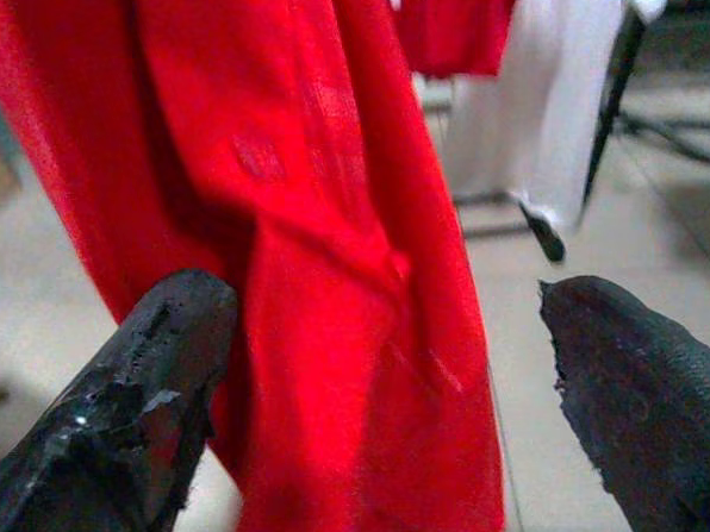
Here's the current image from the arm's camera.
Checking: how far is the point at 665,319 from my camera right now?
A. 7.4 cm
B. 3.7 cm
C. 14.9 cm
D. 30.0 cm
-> A
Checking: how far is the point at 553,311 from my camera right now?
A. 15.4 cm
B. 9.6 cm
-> B
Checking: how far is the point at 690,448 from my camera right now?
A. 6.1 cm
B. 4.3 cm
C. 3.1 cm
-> A
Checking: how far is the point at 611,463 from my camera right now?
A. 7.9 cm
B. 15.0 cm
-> A
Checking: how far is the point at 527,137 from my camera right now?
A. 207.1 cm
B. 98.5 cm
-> B
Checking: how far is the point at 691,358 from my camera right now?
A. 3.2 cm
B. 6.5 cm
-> B
